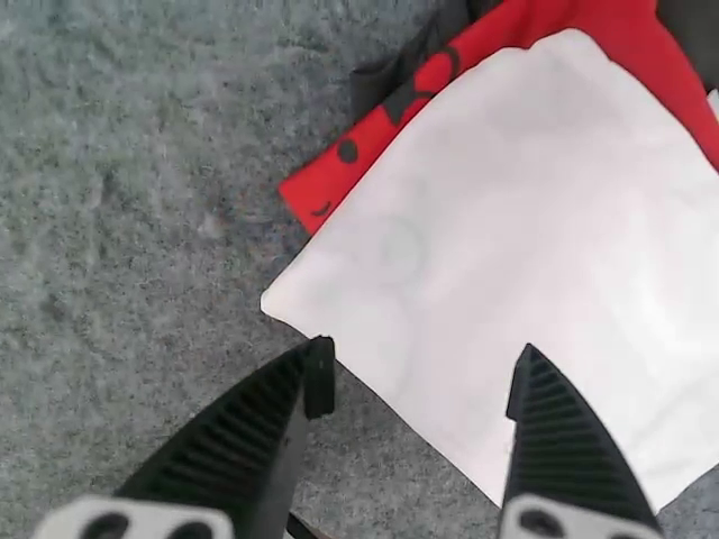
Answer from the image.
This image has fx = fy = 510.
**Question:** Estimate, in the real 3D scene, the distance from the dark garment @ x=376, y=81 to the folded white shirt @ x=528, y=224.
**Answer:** 7.8 cm

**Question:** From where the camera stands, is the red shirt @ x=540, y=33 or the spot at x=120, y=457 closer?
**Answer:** the red shirt @ x=540, y=33

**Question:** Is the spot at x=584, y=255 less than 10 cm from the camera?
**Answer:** no

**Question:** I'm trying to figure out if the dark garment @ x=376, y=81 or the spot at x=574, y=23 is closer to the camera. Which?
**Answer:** the spot at x=574, y=23

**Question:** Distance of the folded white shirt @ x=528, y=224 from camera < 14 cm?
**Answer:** no

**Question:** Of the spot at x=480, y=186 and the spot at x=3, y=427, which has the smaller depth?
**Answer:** the spot at x=480, y=186

